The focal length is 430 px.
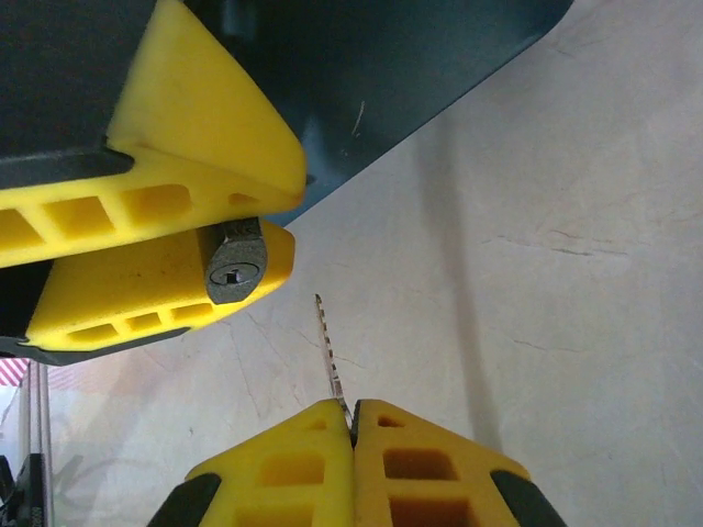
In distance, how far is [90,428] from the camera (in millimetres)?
343

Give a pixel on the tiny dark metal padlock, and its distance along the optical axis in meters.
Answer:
(236, 267), 0.093 meters

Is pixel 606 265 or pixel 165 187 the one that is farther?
pixel 606 265

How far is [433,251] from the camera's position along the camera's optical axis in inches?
5.86

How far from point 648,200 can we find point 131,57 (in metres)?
0.116

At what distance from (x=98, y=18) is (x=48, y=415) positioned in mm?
503

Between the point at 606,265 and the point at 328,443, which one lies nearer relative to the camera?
the point at 328,443

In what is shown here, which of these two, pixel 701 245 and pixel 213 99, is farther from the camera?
pixel 701 245

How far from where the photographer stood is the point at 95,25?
6.6 cm

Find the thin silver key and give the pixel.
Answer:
(327, 349)

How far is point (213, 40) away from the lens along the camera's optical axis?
0.077 meters

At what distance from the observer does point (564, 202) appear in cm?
12.1

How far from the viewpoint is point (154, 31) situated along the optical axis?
68 mm

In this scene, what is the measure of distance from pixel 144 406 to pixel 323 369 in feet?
0.569

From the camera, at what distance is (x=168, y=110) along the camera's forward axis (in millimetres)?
66

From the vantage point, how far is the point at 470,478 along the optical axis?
6.1 cm

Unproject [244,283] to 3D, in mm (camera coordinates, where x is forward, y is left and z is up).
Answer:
(100, 24, -4)

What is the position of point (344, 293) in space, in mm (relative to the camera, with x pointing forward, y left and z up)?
(175, 1, -12)

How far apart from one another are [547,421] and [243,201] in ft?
0.297
